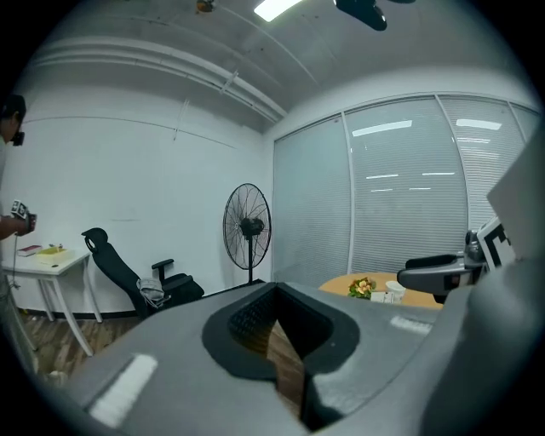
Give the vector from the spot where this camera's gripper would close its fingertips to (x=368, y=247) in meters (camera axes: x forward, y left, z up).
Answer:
(0.885, -0.825, -0.197)

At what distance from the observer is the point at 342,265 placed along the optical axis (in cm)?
114.5

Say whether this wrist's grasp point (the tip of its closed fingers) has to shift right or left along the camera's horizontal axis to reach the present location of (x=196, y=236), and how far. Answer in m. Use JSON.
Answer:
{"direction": "left", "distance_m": 0.893}

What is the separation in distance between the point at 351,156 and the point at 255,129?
1.558 meters

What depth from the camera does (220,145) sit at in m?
1.453

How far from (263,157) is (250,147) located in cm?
25.0

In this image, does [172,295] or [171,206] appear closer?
[172,295]

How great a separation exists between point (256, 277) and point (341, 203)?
5.362ft

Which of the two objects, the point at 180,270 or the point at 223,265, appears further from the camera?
the point at 223,265

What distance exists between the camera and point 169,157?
1.049 m

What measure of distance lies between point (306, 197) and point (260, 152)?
1.120m

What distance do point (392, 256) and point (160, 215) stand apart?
2.185 m

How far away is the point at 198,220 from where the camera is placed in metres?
1.322

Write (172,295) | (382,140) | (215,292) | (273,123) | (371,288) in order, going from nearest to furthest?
(371,288) → (172,295) → (382,140) → (215,292) → (273,123)

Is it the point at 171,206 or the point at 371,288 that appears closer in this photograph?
the point at 371,288

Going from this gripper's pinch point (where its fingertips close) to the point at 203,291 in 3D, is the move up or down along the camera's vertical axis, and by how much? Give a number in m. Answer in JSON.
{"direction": "down", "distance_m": 0.580}

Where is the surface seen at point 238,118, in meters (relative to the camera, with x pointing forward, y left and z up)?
(1.615, 0.552, 1.528)

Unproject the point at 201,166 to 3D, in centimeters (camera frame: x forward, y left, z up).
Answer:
(131.2, 85.9, 61.8)

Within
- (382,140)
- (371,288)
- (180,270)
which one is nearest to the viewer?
(371,288)

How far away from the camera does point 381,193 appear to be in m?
0.919

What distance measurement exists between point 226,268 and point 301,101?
2.508 meters

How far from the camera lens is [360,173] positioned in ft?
3.375

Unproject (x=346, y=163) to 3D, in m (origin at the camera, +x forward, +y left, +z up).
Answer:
(1.115, -0.698, 0.558)

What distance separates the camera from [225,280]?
1.552m

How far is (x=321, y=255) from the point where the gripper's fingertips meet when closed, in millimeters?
1333

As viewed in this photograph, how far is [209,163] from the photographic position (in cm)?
137.2

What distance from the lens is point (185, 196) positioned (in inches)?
47.53
